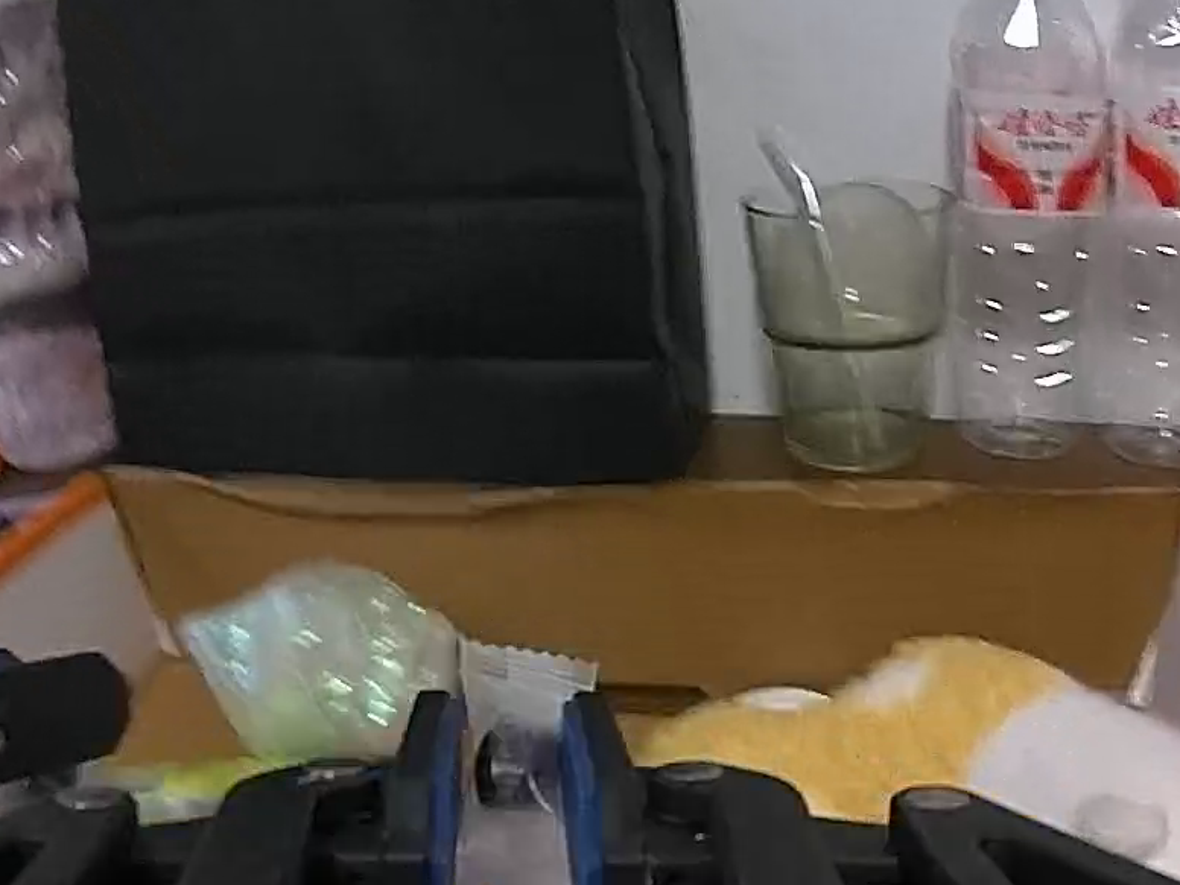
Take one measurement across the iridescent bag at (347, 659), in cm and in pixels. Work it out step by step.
Real size ≈ 6.6 cm
Opposite edges: (226, 716), (442, 615)
Size in the image = √((442 - 226)² + (716 - 615)²) = 238 px
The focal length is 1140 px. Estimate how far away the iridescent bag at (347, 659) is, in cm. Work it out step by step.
Depth = focal length · real size / size in the image = 1140 · 6.6 / 238 = 31.6 cm
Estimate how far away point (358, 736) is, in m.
0.28
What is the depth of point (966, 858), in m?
0.08
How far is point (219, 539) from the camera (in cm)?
35.6
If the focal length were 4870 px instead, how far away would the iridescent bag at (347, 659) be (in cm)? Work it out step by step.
Depth = focal length · real size / size in the image = 4870 · 6.6 / 238 = 135.1 cm
